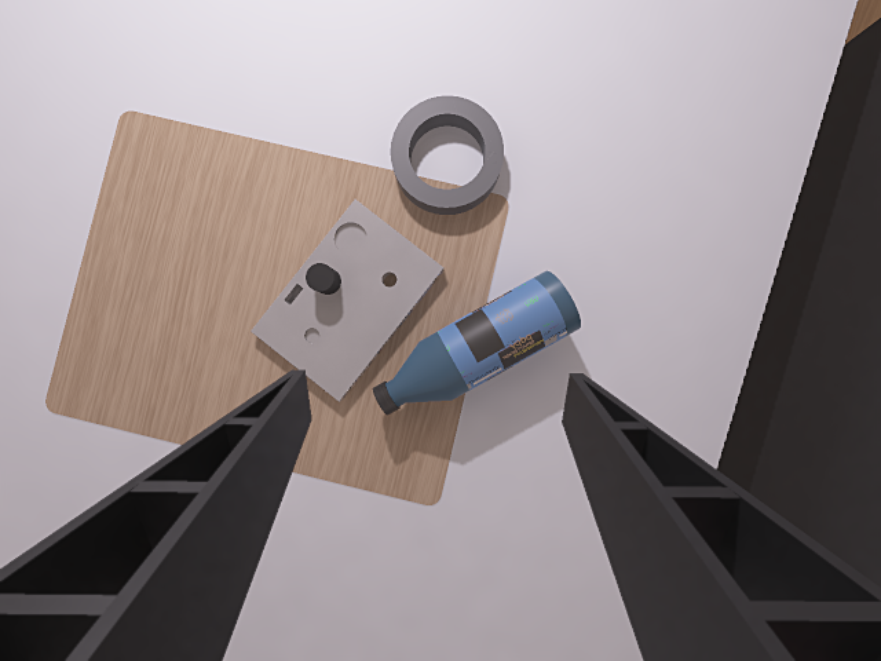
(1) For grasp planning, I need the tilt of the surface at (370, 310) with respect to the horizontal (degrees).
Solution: 0
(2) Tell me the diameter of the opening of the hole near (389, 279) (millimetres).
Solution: 15
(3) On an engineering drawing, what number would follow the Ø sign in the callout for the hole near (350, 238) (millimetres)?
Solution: 34
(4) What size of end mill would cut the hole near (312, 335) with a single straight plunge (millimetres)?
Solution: 15
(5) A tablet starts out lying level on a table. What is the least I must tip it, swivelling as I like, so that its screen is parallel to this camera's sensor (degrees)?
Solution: 2
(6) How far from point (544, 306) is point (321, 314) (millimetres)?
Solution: 218
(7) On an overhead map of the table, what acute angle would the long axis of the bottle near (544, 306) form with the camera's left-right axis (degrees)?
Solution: 29
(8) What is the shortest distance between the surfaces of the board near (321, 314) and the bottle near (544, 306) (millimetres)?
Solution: 23
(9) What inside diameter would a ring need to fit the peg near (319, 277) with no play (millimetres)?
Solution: 27
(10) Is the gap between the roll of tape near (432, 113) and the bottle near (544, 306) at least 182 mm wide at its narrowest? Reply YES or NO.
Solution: NO.
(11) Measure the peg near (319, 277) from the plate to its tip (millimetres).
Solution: 28
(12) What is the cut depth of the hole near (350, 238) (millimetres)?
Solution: 4
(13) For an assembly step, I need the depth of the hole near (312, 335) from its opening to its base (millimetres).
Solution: 5
